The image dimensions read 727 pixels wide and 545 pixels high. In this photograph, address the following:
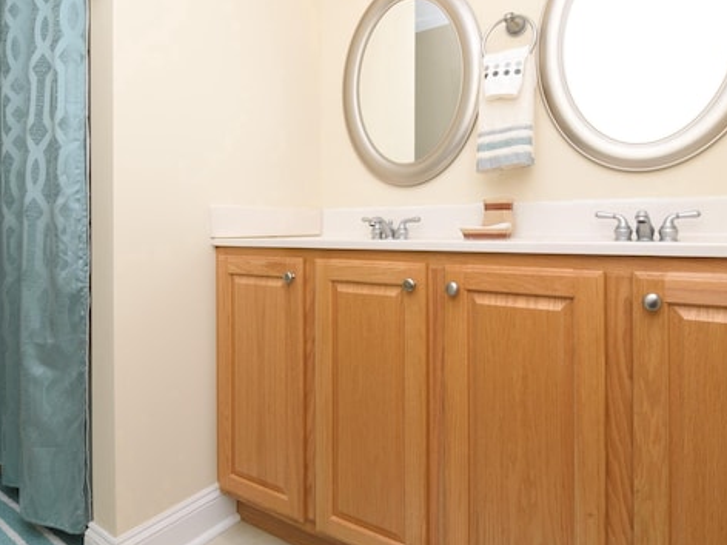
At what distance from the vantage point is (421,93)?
66.3 inches

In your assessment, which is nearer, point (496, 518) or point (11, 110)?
point (496, 518)

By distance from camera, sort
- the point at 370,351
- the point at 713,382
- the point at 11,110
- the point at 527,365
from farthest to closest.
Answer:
the point at 11,110, the point at 370,351, the point at 527,365, the point at 713,382

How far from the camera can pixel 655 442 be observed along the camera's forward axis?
0.88 meters

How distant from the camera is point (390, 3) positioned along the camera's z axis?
5.65 ft

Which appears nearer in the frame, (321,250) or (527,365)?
(527,365)

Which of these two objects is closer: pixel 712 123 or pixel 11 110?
pixel 712 123

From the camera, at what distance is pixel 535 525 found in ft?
3.28

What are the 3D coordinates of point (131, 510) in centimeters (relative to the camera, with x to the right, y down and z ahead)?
(-64, 65, 133)

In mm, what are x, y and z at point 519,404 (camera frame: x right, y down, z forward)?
(328, 275, 1002)

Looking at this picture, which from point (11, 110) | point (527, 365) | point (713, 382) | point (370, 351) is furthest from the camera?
point (11, 110)

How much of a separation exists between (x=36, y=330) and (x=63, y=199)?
0.39 metres

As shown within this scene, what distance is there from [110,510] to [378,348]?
2.85 feet

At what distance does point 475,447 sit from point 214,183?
1.09 meters

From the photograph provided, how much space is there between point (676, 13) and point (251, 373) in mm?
1577

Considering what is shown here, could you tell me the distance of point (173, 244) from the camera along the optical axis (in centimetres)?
140

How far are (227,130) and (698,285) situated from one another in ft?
4.48

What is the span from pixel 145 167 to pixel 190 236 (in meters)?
0.24

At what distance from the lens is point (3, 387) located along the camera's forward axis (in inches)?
65.5

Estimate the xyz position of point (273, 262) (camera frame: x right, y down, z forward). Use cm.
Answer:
(-26, -3, 137)

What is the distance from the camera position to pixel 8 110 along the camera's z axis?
4.89 feet

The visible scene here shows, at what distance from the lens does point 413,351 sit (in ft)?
3.71

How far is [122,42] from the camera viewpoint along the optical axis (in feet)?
4.11
